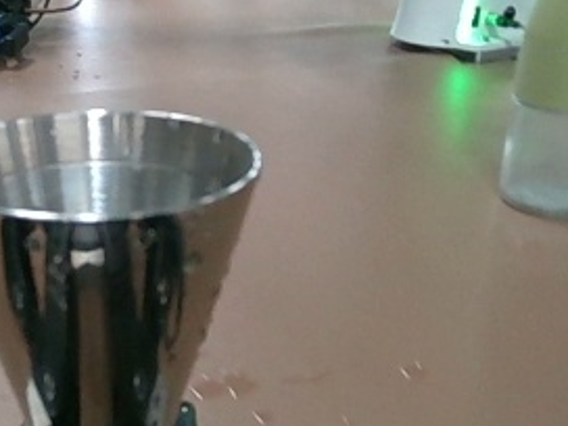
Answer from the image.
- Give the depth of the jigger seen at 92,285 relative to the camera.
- 10.4 cm.
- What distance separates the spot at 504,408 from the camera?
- 43.7 cm.
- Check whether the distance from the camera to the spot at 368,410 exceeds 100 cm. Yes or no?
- No.
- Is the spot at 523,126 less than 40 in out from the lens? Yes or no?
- Yes.
